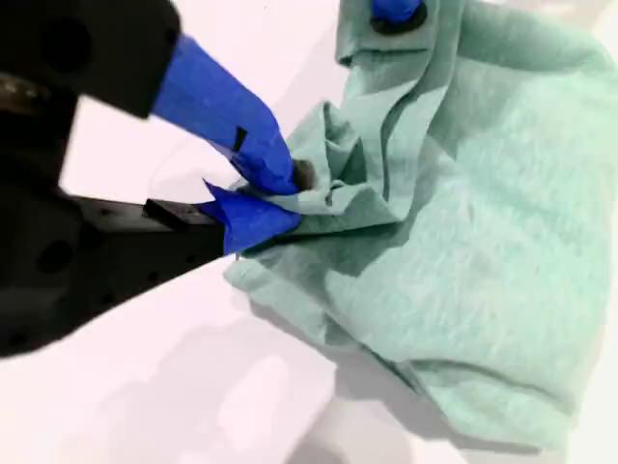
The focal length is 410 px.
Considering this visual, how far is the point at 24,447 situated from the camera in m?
0.248

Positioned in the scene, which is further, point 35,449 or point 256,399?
point 35,449

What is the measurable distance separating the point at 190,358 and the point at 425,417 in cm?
12.1

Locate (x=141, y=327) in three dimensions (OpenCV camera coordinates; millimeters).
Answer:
(-106, 64, 237)

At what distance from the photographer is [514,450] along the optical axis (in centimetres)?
11.9

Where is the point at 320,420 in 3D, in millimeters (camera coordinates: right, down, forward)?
(-4, 79, 155)

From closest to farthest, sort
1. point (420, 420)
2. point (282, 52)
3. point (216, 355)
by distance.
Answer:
point (420, 420) < point (216, 355) < point (282, 52)

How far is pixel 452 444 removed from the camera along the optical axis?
0.128m

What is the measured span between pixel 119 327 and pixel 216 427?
10.7 cm

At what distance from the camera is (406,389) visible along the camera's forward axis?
14.1 cm

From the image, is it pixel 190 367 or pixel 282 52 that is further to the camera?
pixel 282 52

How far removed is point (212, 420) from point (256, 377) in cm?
2.8

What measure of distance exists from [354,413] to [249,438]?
5.0 cm

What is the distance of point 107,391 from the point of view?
229 millimetres

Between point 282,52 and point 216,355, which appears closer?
point 216,355

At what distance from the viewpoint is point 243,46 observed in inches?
12.53

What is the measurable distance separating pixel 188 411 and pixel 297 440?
63 millimetres

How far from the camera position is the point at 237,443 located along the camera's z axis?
0.559 ft

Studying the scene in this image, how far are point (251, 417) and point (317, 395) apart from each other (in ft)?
0.109

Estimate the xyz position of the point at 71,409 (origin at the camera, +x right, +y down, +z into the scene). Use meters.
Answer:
(-0.145, 0.115, 0.239)

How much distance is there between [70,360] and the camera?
0.262 meters

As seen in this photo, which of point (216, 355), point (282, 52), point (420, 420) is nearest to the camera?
point (420, 420)

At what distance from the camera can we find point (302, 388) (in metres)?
0.164
